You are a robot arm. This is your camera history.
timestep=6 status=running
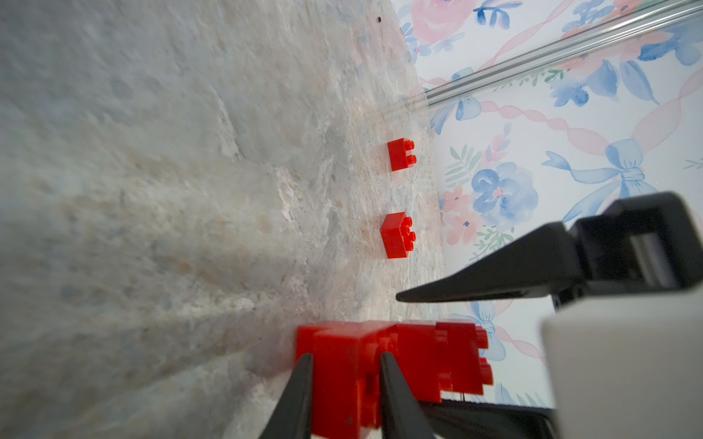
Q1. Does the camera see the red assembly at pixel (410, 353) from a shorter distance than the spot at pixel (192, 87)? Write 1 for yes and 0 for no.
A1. 0

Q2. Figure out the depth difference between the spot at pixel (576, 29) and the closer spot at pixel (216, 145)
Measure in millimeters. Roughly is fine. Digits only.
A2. 437

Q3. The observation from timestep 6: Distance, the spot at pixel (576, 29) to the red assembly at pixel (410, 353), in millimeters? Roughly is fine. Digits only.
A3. 766

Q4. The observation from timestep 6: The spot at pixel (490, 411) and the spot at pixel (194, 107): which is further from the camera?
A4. spot at pixel (490, 411)

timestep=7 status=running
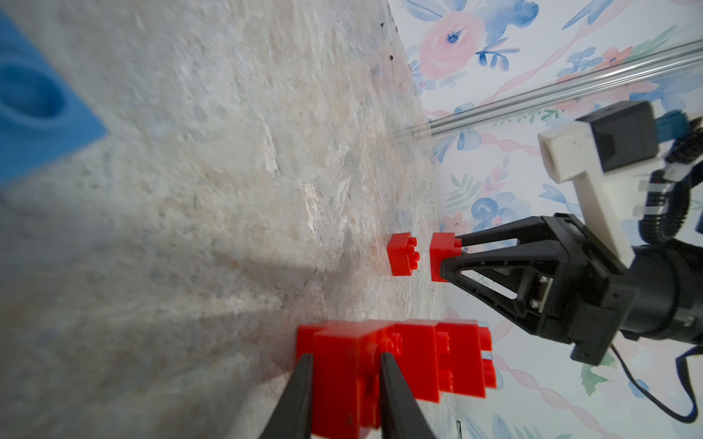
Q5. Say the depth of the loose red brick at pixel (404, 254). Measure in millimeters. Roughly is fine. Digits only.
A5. 243

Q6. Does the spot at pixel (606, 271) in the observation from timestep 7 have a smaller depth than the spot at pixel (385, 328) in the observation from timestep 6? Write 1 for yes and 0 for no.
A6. 0

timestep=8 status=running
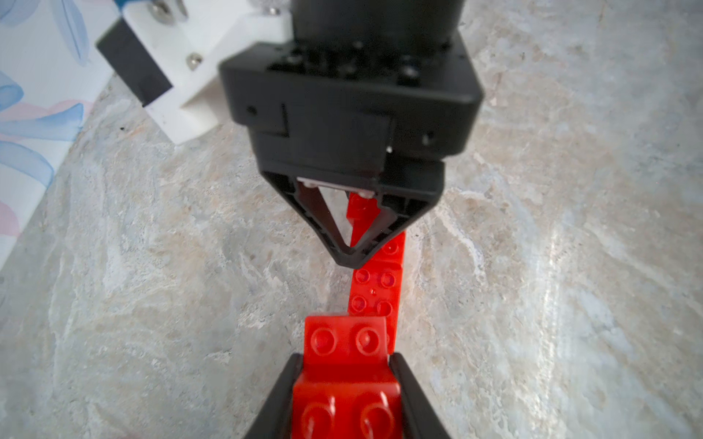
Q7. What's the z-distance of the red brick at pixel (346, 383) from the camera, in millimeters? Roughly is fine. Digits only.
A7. 73

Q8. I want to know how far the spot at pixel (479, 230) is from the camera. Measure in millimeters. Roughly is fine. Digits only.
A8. 189

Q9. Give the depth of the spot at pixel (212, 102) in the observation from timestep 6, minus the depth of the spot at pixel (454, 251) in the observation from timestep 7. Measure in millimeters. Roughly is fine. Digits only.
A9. -113

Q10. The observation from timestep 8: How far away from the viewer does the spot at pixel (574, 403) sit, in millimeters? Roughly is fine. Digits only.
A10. 149

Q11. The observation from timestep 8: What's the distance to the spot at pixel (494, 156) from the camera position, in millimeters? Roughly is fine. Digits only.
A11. 203

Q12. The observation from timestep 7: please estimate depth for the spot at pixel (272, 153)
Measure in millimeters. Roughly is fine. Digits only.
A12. 115

